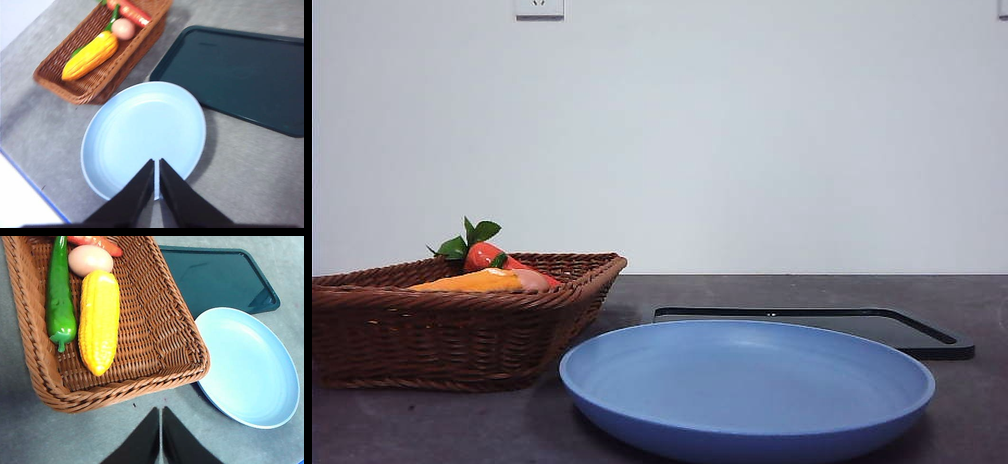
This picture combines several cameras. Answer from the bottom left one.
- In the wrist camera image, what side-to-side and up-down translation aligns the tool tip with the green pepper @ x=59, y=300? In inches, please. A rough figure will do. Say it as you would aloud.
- Five inches left and one inch up
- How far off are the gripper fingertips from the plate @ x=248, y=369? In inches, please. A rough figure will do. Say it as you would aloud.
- Thirteen inches
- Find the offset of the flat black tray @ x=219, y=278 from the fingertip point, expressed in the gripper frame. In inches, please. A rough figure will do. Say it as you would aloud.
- Five inches right, one inch up and seventeen inches forward
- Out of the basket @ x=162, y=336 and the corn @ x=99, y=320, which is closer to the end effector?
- The corn
